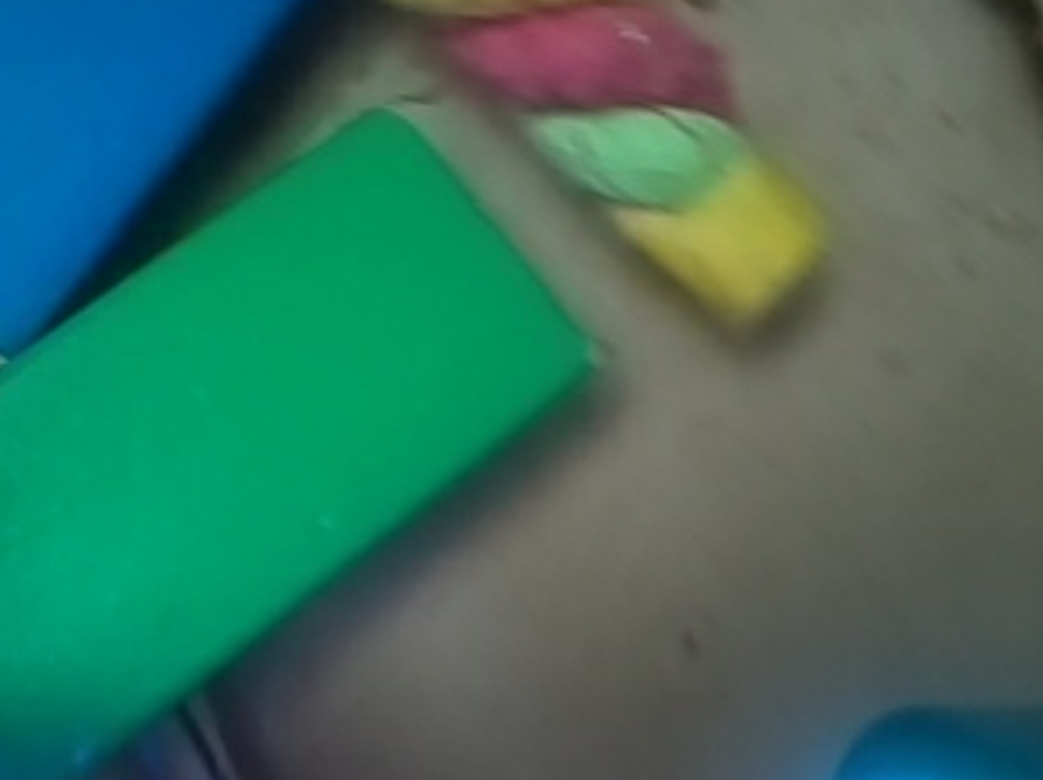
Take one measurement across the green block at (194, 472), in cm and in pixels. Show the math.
True size ≈ 3.0 cm
Edges: (82, 316), (290, 605)
Size in the image = √((290 − 82)² + (605 − 316)²) = 356 px
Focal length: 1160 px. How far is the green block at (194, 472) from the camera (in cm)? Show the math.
Depth = focal length × true size ÷ size in the image = 1160 × 3.0 ÷ 356 = 9.8 cm
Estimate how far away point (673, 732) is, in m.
0.124
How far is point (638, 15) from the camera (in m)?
0.098
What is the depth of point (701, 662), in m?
0.124
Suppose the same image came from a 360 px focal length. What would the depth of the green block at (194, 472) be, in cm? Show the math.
Depth = focal length × true size ÷ size in the image = 360 × 3.0 ÷ 356 = 3.0 cm
